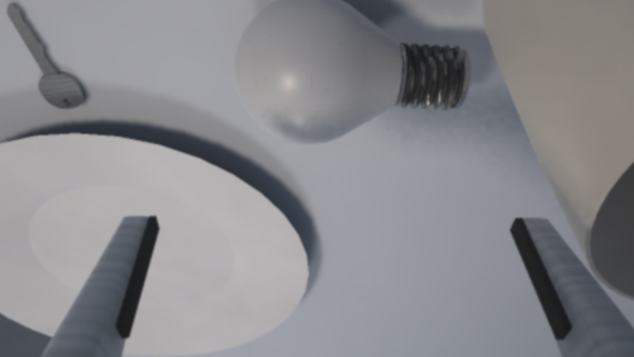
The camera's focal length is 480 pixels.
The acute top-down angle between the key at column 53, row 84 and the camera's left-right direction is 82 deg.
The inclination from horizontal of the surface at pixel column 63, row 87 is 0 deg.
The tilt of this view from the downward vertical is 45 deg.
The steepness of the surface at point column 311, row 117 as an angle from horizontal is 2 deg.
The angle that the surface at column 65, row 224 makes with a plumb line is 90 deg.
